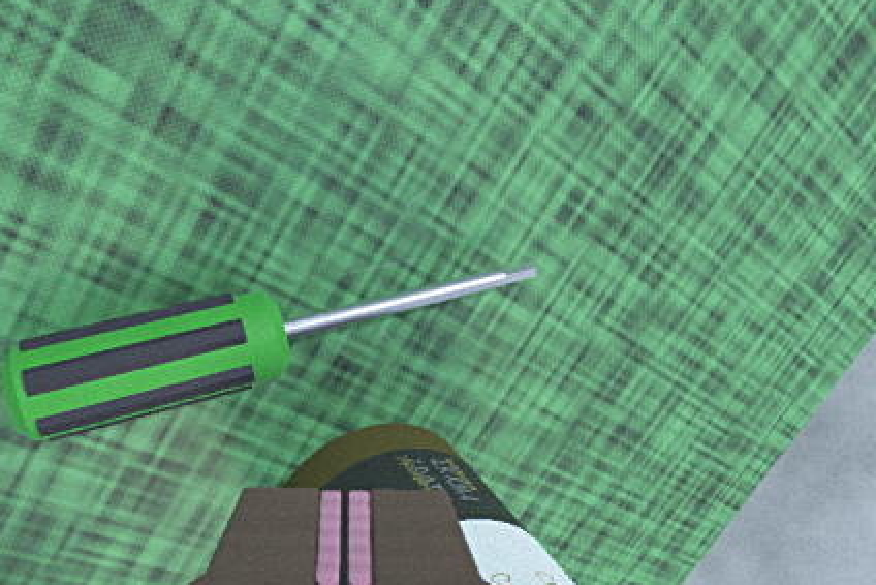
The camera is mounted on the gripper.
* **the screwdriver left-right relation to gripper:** Left.
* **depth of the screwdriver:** 6.4 inches.
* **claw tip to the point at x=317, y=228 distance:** 4.5 inches.
